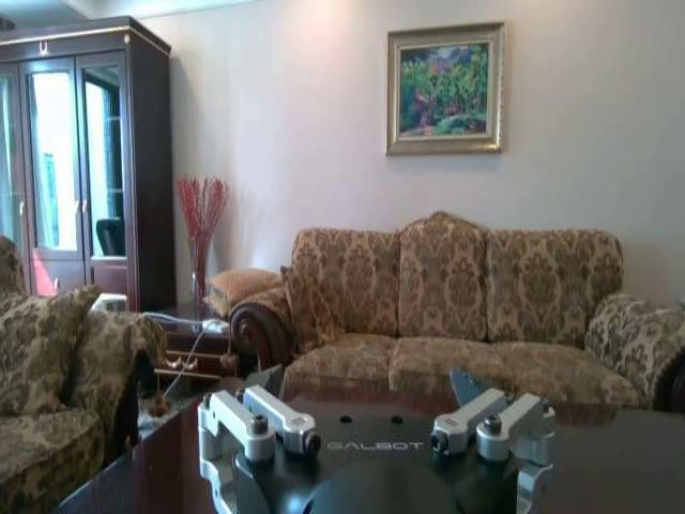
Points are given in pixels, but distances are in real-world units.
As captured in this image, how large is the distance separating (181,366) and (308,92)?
1709mm

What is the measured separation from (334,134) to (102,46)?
174.3 cm

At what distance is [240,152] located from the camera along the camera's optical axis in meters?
2.81

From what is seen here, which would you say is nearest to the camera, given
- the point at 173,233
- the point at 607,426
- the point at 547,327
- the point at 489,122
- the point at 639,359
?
the point at 607,426

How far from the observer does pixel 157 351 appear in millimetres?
1532

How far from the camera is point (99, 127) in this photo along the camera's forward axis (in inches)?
102.53

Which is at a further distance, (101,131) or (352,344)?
(101,131)

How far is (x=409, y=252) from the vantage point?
2.29m

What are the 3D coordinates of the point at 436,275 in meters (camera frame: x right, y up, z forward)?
(0.576, -0.066, 2.222)

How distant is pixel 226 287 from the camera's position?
7.577 feet

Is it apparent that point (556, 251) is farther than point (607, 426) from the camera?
Yes

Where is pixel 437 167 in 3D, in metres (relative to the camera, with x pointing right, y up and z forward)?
(0.660, 0.511, 2.513)

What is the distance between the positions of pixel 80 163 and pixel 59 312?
166.1 centimetres

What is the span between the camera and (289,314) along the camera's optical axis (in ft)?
6.41

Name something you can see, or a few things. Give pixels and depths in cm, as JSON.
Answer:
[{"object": "table", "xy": [610, 460], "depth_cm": 89.9}]

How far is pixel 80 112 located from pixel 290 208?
5.391ft

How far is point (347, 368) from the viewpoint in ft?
5.66

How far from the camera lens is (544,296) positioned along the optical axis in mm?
2059
